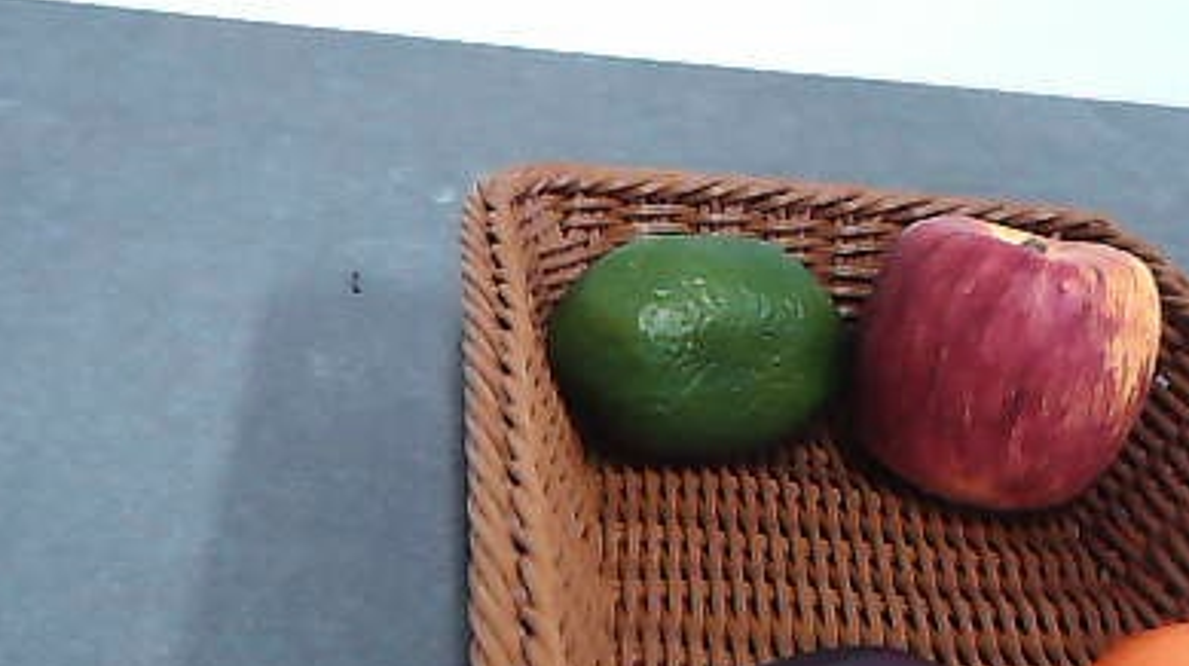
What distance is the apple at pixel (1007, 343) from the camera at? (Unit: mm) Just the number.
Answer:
326
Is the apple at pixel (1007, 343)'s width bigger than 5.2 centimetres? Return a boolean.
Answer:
True
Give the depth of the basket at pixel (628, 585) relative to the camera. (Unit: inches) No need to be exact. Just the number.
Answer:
13
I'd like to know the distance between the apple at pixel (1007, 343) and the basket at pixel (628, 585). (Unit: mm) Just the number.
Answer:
105
